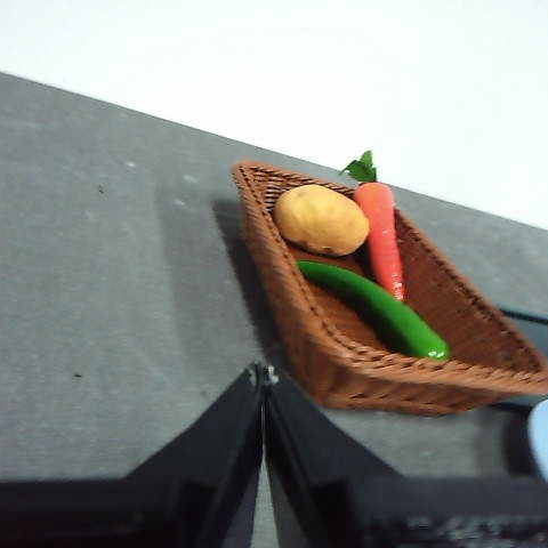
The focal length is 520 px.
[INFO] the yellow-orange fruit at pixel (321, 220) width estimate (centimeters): 6.1
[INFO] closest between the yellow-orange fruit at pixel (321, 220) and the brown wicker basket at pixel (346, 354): brown wicker basket
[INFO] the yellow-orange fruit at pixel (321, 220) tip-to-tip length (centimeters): 9.1
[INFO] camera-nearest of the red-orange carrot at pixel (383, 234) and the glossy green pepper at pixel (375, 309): glossy green pepper
